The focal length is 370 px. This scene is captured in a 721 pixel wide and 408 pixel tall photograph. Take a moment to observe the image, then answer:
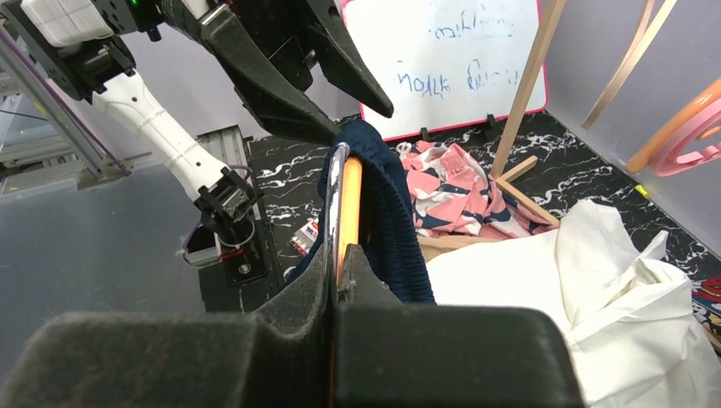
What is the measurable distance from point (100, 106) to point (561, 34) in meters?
0.91

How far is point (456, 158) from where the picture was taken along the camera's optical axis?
0.68 m

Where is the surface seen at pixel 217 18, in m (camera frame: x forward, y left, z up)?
(0.212, 0.083, 0.110)

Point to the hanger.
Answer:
[349, 204]

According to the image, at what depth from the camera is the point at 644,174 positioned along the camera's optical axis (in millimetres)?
729

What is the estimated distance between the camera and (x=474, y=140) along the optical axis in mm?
826

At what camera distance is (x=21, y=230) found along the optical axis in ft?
2.31

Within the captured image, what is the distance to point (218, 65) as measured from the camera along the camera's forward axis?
76.3 centimetres

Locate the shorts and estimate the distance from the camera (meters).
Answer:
[387, 213], 0.211 meters

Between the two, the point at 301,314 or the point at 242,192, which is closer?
the point at 301,314

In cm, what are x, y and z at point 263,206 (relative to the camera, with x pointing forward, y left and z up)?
(72.4, 19.1, 0.3)

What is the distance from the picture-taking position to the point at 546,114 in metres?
0.88

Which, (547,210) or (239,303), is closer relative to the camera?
(239,303)

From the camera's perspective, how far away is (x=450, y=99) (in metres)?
0.80

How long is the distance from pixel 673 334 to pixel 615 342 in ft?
0.21

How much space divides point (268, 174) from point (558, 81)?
70.6 cm

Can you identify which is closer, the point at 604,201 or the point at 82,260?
the point at 82,260

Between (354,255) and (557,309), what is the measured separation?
48.5cm

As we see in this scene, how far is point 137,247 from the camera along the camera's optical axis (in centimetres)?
67.1
